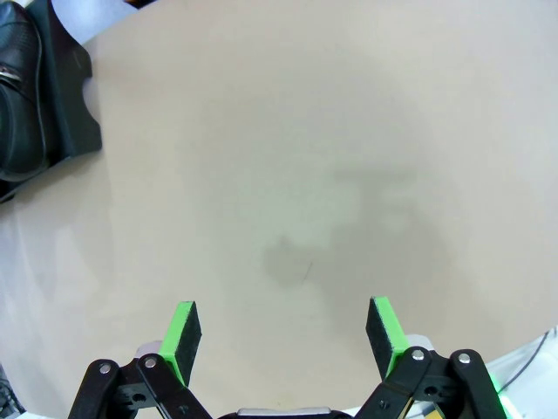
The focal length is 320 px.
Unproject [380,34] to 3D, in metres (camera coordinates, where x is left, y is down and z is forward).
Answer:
(-0.119, -0.213, 0.315)

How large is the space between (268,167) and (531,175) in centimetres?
31.8

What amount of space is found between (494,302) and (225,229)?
1.079 feet

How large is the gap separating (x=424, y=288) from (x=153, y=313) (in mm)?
322

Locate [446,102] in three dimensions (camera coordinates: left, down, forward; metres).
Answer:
(-0.189, -0.129, 0.307)

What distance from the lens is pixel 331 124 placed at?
0.327 metres

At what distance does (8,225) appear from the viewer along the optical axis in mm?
404

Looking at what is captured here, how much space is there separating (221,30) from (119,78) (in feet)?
0.502

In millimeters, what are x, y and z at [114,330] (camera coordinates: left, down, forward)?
(225, 156, 373)

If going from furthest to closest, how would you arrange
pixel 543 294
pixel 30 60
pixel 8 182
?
pixel 8 182 → pixel 543 294 → pixel 30 60

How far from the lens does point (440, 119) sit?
1.014ft

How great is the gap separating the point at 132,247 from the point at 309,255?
218 millimetres

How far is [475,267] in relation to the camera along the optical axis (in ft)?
1.008

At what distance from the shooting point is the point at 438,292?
31.4 centimetres

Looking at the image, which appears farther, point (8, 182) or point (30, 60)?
point (8, 182)

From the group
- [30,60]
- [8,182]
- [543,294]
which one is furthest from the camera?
[8,182]

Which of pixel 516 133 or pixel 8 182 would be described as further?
pixel 8 182

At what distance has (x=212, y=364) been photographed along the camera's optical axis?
13.92 inches

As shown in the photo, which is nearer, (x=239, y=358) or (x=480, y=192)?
(x=480, y=192)

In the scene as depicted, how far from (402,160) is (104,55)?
426 mm

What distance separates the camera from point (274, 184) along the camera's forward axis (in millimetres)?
338

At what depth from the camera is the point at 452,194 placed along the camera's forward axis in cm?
31.0

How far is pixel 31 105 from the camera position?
0.837ft
